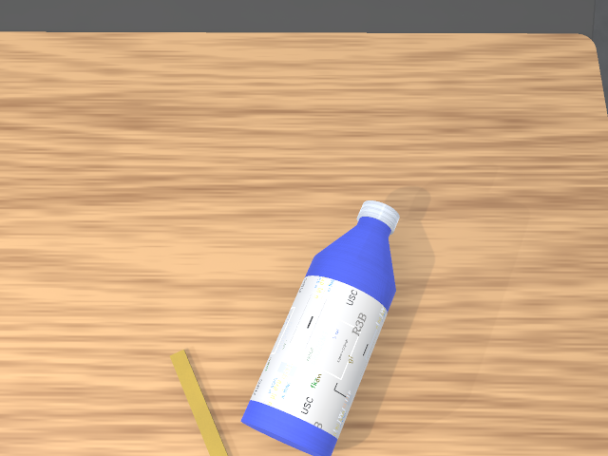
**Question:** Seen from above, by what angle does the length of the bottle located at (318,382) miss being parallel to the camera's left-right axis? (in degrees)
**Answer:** 67 degrees

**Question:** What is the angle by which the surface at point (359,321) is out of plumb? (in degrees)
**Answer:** 58 degrees

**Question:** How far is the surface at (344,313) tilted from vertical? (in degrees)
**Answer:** 80 degrees

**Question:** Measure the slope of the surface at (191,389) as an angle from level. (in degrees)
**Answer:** 0 degrees

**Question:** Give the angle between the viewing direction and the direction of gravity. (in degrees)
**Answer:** 21 degrees

